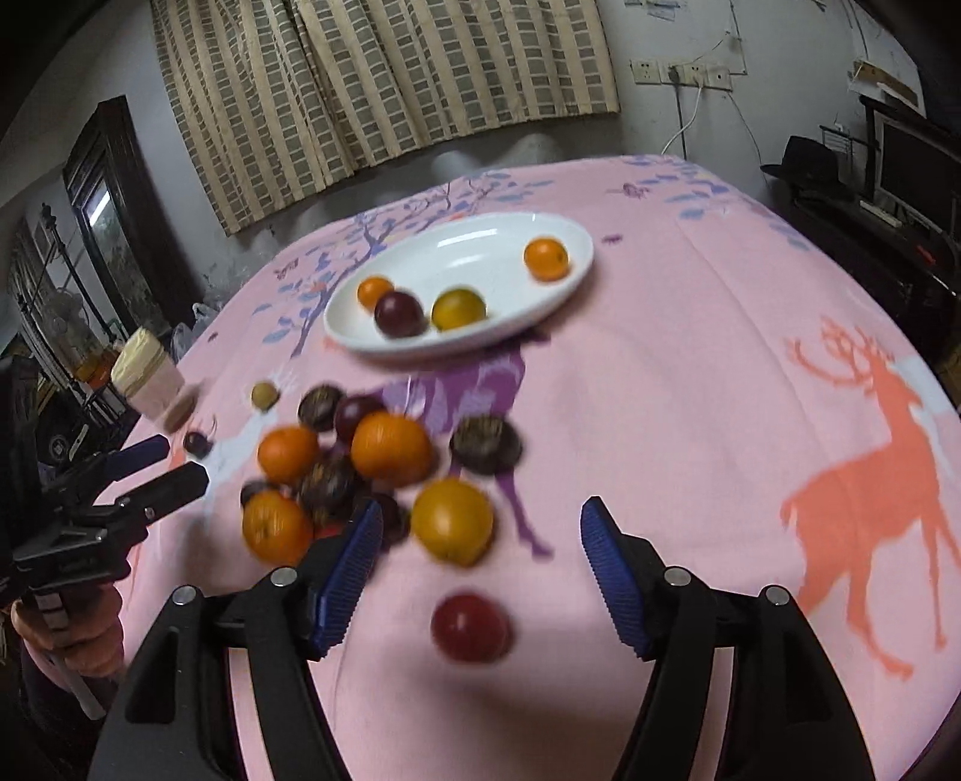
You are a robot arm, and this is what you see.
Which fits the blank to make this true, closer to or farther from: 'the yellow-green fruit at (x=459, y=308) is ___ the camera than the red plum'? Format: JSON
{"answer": "farther from"}

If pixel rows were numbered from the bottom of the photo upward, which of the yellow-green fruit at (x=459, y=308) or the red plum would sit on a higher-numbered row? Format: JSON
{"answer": "the yellow-green fruit"}

